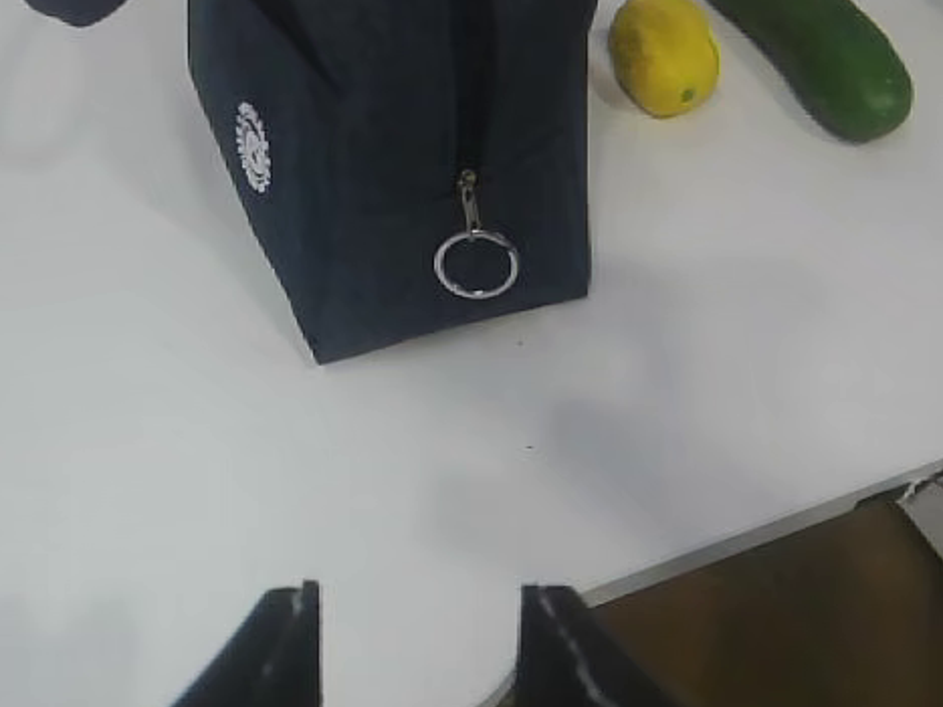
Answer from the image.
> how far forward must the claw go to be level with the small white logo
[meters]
0.340 metres
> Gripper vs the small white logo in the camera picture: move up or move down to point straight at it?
up
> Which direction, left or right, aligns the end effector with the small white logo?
left
